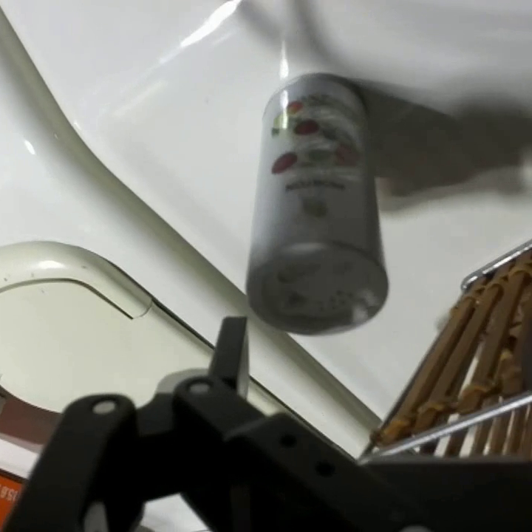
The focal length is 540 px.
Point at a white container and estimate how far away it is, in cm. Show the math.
Position in the image: (318, 207)
Endpoints: (253, 204), (377, 204)
Size in the image = 377 - 253 = 124 px
Physical size ≈ 3.8 cm
Depth = focal length × physical size / size in the image = 540 × 3.8 / 124 = 16.5 cm
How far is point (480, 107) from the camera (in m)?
0.218
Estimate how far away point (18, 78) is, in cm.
22.4
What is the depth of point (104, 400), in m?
0.110
